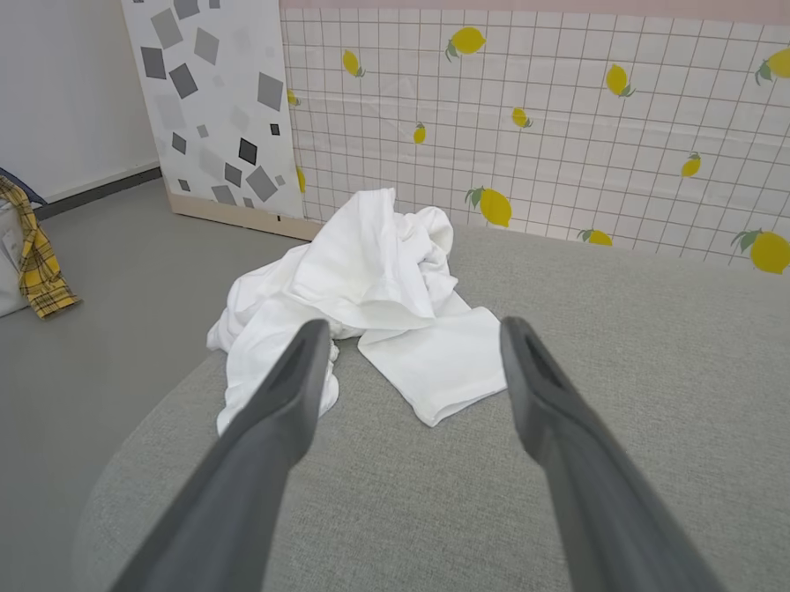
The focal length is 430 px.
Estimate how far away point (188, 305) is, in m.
1.086
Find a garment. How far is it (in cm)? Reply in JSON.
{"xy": [365, 280], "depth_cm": 35.0}
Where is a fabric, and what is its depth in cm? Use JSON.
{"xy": [788, 430], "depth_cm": 27.6}
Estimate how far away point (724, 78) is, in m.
0.776
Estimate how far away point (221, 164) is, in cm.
131.2
